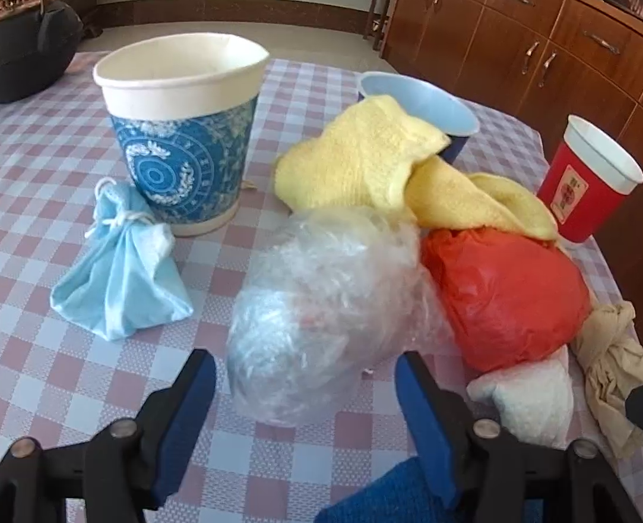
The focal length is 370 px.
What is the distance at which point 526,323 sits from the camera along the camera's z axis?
0.11 m

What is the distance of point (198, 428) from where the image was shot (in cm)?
8.7

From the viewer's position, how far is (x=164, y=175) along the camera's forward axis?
0.458ft

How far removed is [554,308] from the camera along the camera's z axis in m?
0.12

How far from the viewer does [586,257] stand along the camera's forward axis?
22.9 centimetres

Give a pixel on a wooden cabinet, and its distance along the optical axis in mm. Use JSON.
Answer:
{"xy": [579, 60], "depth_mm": 726}

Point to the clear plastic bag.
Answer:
(324, 312)

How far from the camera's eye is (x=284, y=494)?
0.347 feet

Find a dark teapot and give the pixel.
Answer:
(15, 49)

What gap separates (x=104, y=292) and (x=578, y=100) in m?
1.15

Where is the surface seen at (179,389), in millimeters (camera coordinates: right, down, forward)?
(-35, 32, 82)

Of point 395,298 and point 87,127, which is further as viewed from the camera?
point 87,127

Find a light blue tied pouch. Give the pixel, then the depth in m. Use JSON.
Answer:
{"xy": [123, 276], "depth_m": 0.120}

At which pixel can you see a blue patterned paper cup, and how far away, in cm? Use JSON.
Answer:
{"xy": [181, 138], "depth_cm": 12.7}

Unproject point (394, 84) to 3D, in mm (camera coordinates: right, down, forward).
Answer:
(54, -128, 238)

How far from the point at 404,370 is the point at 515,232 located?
0.08m

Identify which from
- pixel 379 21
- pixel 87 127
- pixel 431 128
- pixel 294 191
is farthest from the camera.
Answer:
pixel 379 21

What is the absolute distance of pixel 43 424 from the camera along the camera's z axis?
9.8cm

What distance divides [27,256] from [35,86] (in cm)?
23.9

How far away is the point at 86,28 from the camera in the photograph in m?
1.51

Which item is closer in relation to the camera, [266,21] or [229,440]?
[229,440]

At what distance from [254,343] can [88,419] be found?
2.99 inches
